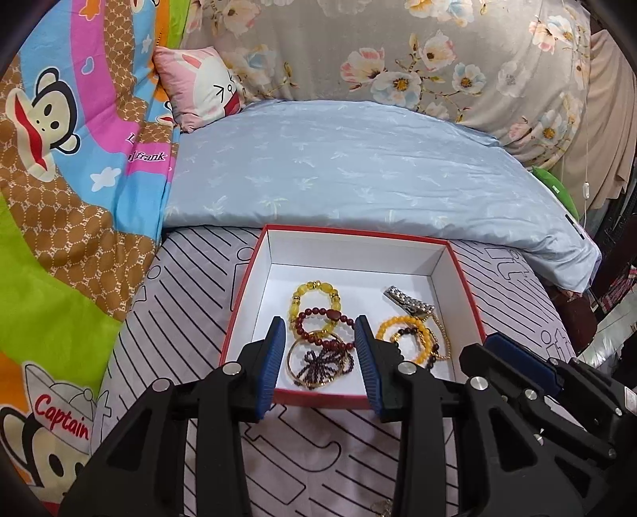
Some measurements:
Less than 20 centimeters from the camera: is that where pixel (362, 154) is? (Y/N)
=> N
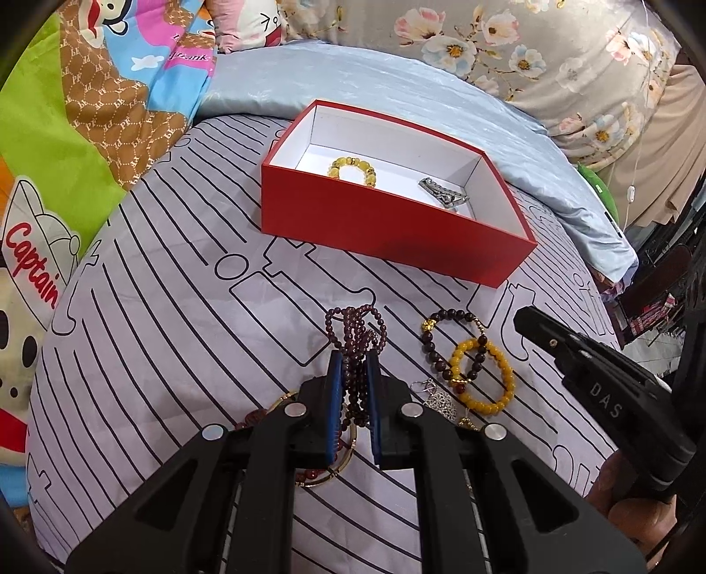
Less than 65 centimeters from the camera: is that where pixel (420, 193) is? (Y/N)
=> Y
